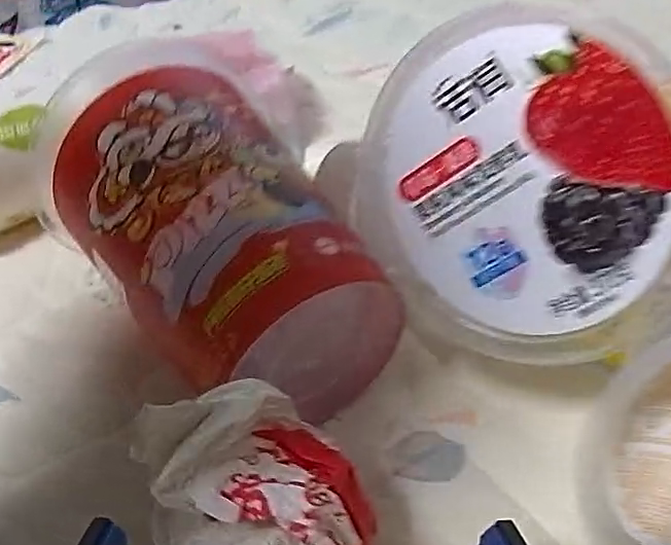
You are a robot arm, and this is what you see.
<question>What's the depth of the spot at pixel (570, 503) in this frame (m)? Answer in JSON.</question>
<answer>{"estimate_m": 0.147}</answer>
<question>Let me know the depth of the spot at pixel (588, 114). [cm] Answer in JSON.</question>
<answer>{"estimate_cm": 13.3}</answer>
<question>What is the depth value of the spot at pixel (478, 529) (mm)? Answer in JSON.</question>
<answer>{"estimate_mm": 145}</answer>
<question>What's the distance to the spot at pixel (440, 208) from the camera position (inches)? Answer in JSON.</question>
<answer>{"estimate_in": 6.1}</answer>
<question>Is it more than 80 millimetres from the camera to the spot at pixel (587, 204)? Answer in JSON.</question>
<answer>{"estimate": true}</answer>
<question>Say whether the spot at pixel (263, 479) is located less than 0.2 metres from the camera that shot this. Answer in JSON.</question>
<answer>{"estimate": true}</answer>
